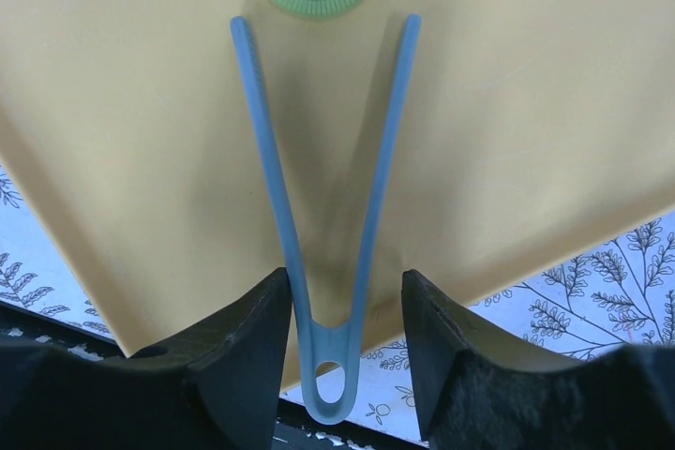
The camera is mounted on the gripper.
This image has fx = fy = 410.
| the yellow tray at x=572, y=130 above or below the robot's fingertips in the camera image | Above |
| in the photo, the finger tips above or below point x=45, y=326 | Above |
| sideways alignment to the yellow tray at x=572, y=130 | Right by 8.2 centimeters |
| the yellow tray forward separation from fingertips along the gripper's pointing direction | 3.9 centimeters |
